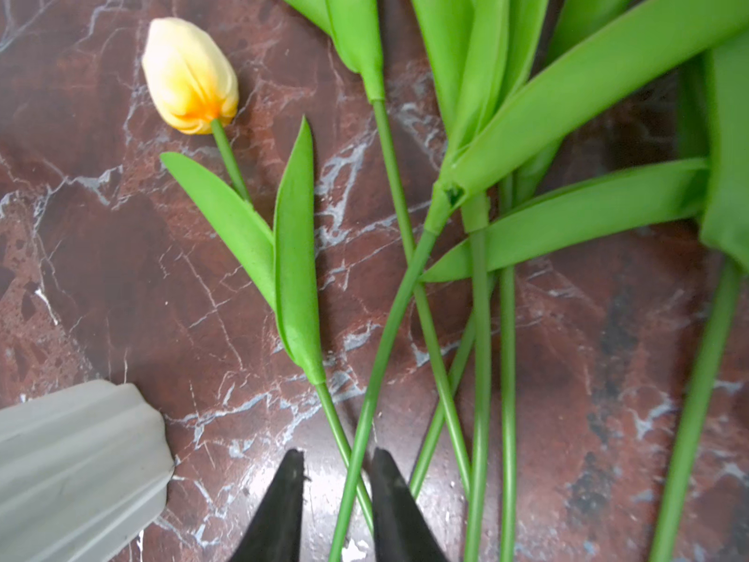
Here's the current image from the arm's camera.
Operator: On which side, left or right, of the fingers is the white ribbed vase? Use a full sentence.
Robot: Aligning the TCP with the white ribbed vase requires a shift to the left.
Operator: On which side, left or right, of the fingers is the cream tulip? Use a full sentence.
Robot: Aligning the TCP with the cream tulip requires a shift to the left.
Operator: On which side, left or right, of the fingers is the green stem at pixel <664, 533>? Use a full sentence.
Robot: Aligning the TCP with the green stem at pixel <664, 533> requires a shift to the right.
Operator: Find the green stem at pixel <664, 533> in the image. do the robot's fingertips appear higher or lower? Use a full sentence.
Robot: The robot's fingertips are higher in the image.
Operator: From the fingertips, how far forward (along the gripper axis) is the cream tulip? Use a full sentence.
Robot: Depth-wise, along the approach, the cream tulip lies in front of the fingers by 9.1 centimetres.
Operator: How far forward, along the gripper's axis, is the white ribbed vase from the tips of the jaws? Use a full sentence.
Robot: The fingertips would draw even with the white ribbed vase after a forward move of 1.5 centimetres.
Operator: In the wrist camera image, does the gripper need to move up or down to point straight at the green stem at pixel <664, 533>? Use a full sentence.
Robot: To point straight at the green stem at pixel <664, 533>, the robot's hand shifts in its camera picture down.
